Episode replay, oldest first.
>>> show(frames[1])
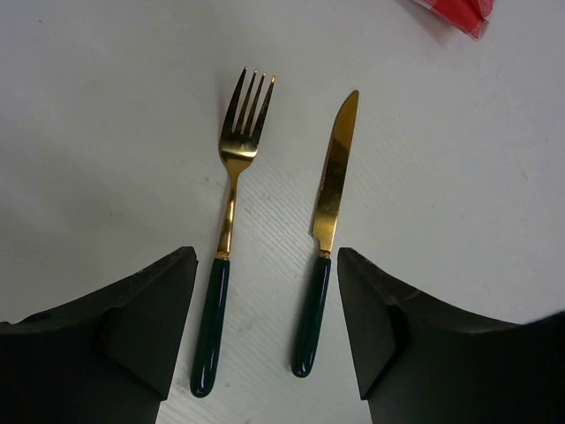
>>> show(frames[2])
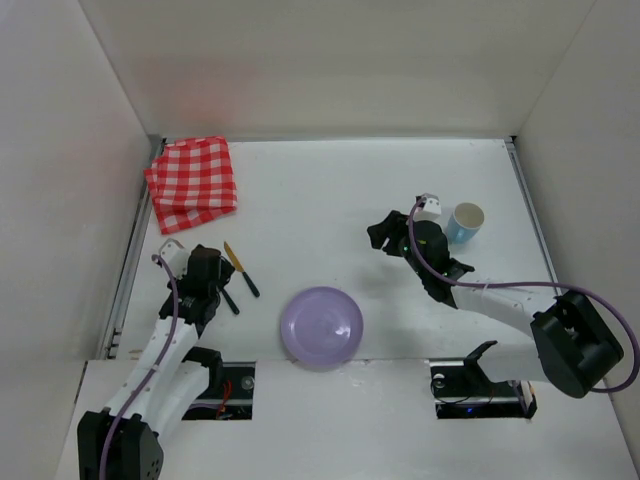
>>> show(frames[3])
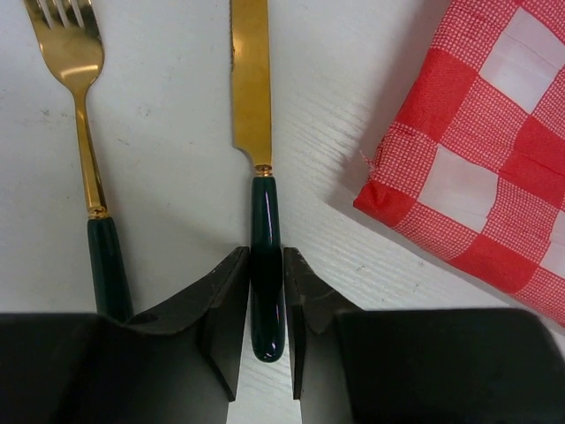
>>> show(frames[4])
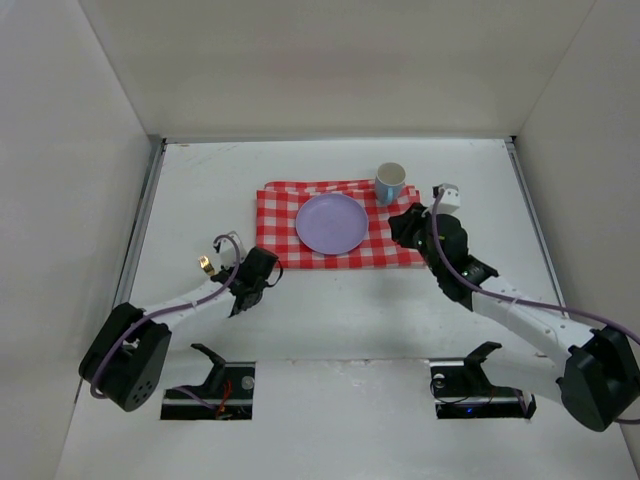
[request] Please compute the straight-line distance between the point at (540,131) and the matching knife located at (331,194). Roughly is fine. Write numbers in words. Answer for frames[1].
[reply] Nine inches
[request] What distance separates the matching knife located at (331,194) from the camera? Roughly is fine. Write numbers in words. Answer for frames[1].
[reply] Nine inches
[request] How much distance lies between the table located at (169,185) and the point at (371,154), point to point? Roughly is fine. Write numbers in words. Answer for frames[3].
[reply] Three inches
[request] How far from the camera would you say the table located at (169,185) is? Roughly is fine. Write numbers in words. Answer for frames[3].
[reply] Six inches
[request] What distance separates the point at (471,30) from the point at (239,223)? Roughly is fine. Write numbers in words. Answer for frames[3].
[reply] Five inches
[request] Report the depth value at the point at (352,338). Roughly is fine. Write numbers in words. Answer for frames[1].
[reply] Five inches
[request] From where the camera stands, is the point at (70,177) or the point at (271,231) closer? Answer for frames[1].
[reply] The point at (70,177)
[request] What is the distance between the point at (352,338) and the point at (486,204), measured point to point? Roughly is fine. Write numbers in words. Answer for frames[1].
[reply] Nine inches
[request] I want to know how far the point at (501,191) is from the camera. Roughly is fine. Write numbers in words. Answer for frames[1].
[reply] Twelve inches
